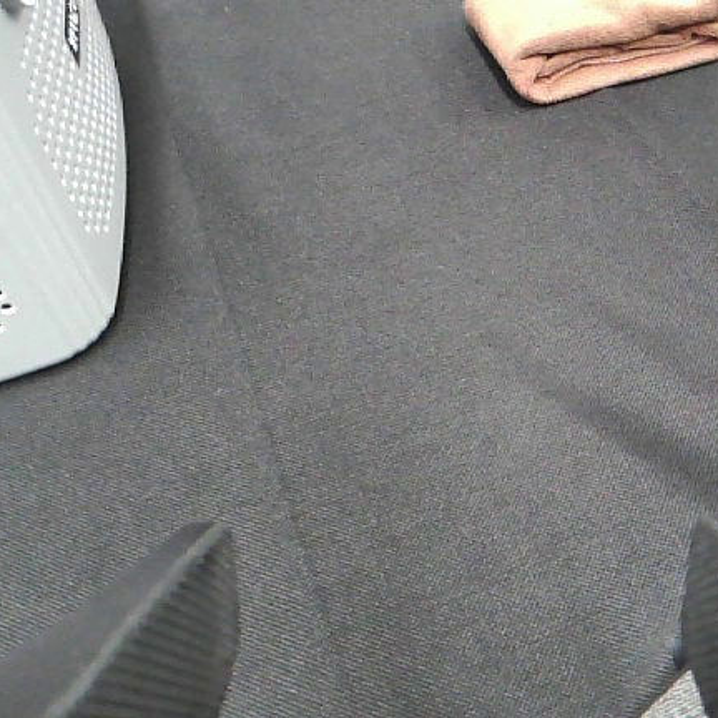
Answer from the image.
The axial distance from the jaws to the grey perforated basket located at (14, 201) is 25.1 cm.
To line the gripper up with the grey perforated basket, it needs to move 18.4 cm to the left.
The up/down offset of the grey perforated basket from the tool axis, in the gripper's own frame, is 1.2 cm up.
